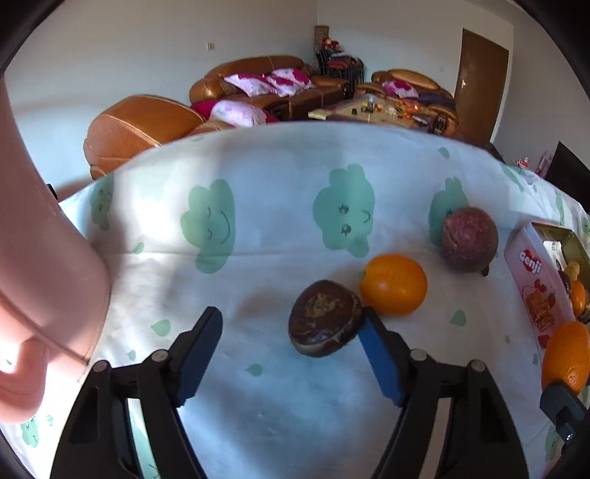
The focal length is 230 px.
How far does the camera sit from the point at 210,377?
0.102 metres

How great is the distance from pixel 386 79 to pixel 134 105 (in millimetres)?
3532

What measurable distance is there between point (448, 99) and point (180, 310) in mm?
3896

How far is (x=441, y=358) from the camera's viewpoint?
101 mm

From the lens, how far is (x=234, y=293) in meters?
0.137

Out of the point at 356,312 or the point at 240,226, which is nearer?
the point at 356,312

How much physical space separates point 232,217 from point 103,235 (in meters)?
0.133

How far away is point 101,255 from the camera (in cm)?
15.7

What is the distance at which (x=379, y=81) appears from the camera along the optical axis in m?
2.570

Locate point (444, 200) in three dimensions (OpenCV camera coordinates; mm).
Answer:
(123, -41, 143)

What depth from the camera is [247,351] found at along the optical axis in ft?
0.372

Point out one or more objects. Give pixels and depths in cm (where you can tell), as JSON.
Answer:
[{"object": "small orange", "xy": [394, 285], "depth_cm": 10.9}, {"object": "cloud-print tablecloth", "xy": [258, 405], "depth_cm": 9.4}, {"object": "tall pink jug", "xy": [41, 276]}, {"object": "dark brown wrinkled fruit", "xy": [325, 319], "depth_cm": 9.8}, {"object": "purple passion fruit", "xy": [469, 240], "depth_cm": 11.5}]

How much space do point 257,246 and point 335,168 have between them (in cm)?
7.6

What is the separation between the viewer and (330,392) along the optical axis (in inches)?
3.88

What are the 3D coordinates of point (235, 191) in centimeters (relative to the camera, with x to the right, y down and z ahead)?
(-3.6, -4.1, 14.5)

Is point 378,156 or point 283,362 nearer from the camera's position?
point 283,362

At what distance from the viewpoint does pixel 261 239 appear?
0.512ft

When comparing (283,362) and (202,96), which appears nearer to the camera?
(283,362)
